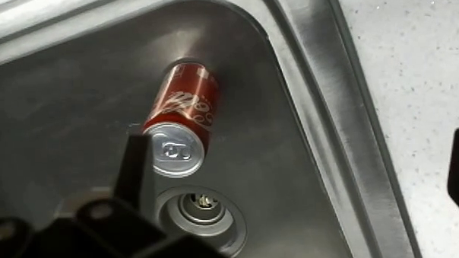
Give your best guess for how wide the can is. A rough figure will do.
50 mm

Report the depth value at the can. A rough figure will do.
432 mm

